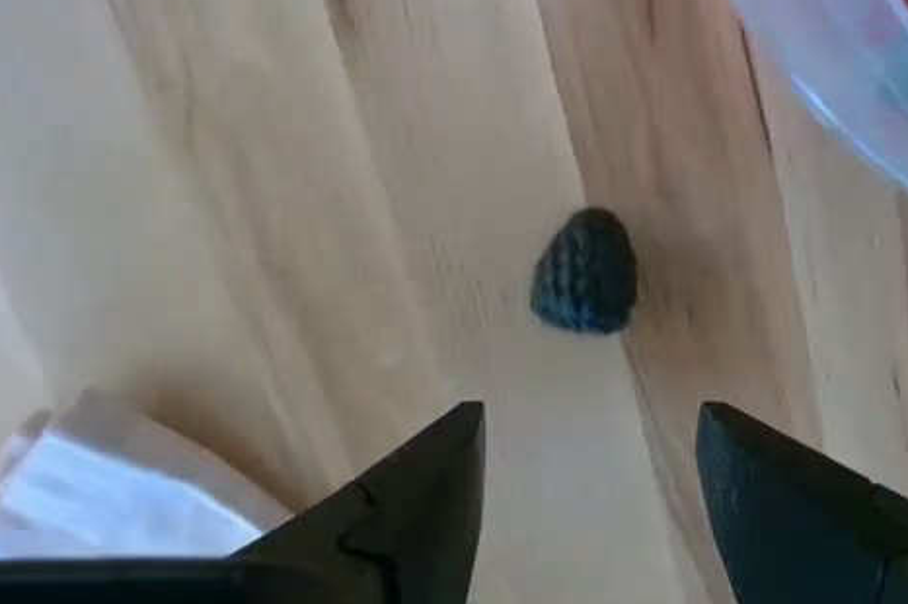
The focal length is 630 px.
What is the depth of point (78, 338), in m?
0.15
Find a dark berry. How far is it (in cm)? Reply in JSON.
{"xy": [585, 271], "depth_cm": 13.4}
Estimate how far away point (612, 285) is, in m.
0.14
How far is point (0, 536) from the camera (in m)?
0.15
